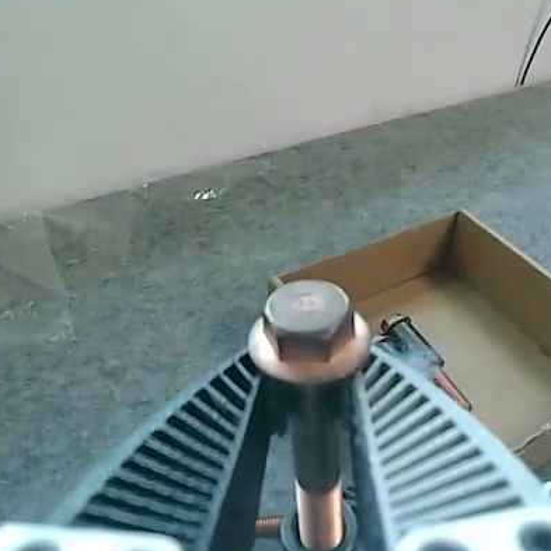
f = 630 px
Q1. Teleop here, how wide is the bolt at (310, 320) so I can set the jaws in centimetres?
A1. 1.6 centimetres

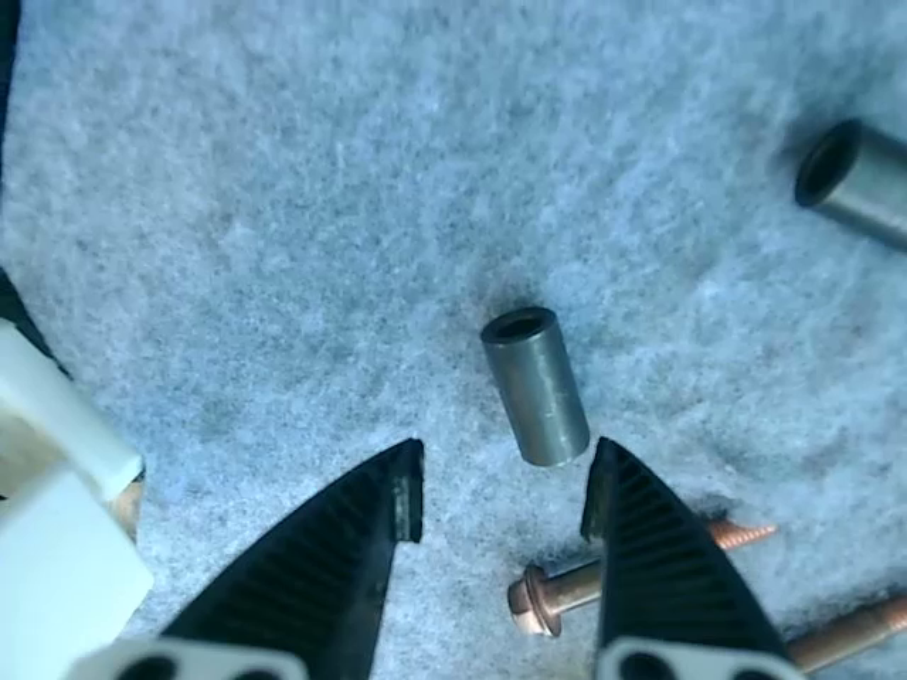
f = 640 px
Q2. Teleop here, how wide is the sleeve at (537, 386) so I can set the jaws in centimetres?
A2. 1.7 centimetres

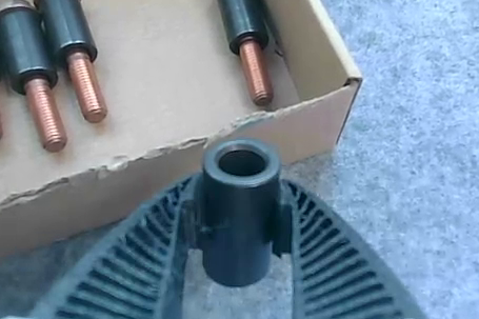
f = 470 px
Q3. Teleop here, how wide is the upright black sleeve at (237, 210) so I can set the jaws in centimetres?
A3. 2.0 centimetres

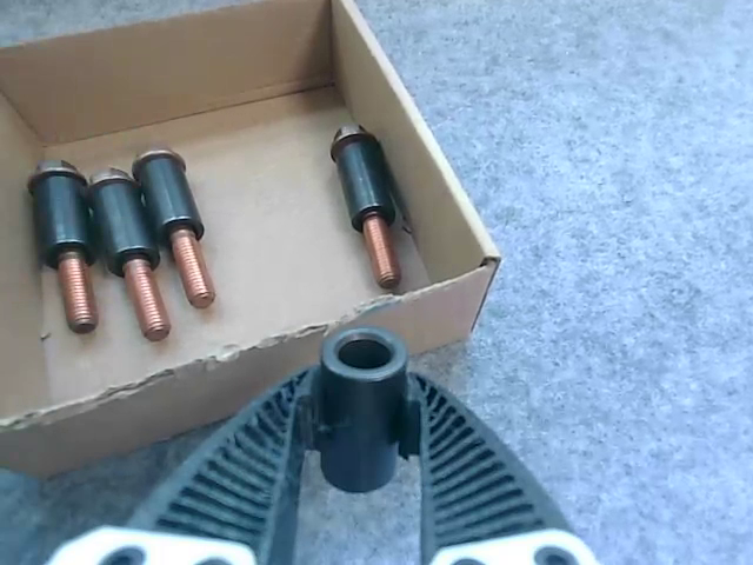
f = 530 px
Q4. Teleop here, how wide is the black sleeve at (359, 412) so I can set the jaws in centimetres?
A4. 2.1 centimetres

